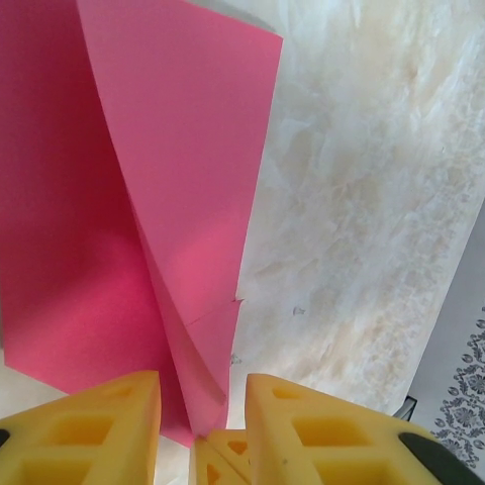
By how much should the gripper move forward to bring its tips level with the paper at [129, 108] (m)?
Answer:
about 0.043m
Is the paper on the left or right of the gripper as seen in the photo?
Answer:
left
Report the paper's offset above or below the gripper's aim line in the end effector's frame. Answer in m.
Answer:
0.058m up
